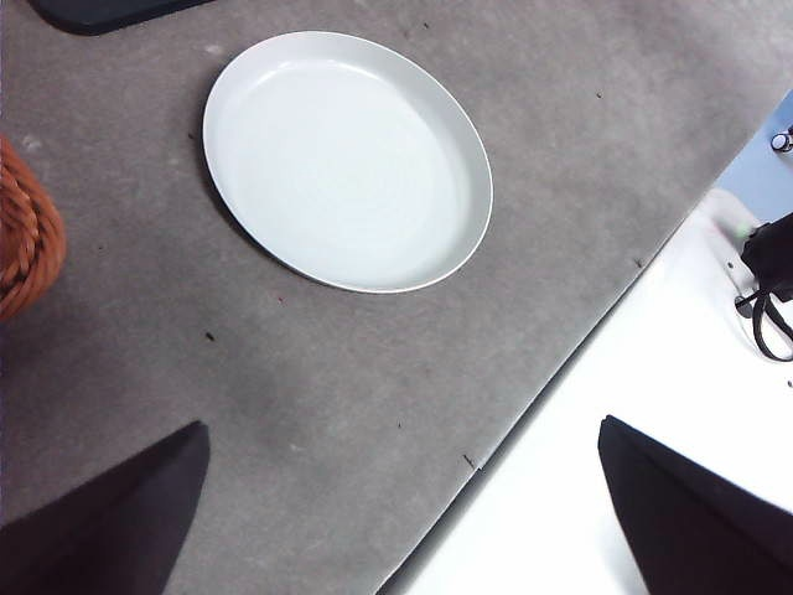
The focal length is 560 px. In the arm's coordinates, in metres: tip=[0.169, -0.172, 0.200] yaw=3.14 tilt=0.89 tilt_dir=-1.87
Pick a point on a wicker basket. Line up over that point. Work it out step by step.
Wicker basket: at (31, 226)
Where the gripper would land: (285, 522)
Error right in the image ≈ -0.117 m
Error up in the image ≈ 0.097 m
Image right, in the arm's axes = (cos(yaw), sin(yaw)) = (cos(3.14), sin(3.14)) = (-1.000, 0.002)
Image up, in the arm's axes = (-sin(yaw), cos(yaw)) = (-0.002, -1.000)
Move = error right × image right + error up × image up = -0.117 × (-1.000, 0.002) + 0.097 × (-0.002, -1.000) = (0.117, -0.097) m
Goal = tip + move = (0.169, -0.172) + (0.117, -0.097) = (0.286, -0.269) m
Distance to move = √(0.117² + (-0.097)²) = 0.152 m
Lined up to begin with (within 0.02 m)? 0.152 ≥ 0.02, so no
